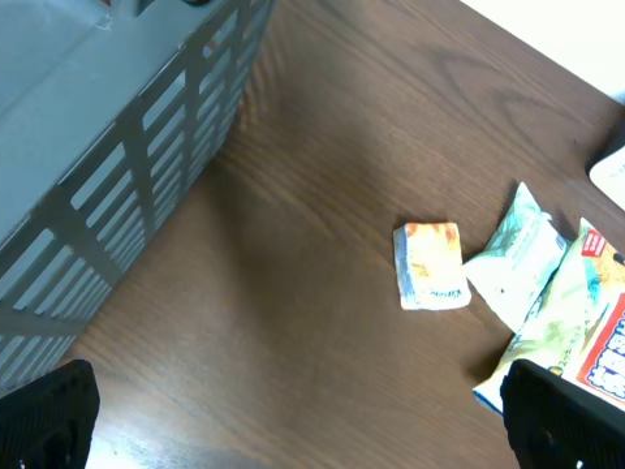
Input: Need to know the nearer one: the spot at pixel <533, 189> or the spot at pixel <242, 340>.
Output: the spot at pixel <242, 340>
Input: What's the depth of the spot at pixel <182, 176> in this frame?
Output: 26.8 cm
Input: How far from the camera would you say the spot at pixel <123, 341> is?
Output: 31.4 cm
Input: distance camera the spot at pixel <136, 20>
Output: 8.9 cm
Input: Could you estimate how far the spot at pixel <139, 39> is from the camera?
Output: 8.9 cm
